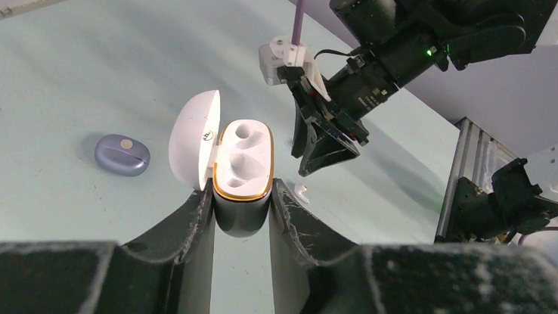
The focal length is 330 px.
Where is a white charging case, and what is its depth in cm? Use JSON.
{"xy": [234, 161], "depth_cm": 13.2}
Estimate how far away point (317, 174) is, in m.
0.507
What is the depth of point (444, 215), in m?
0.556
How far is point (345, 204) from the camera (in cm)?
49.4
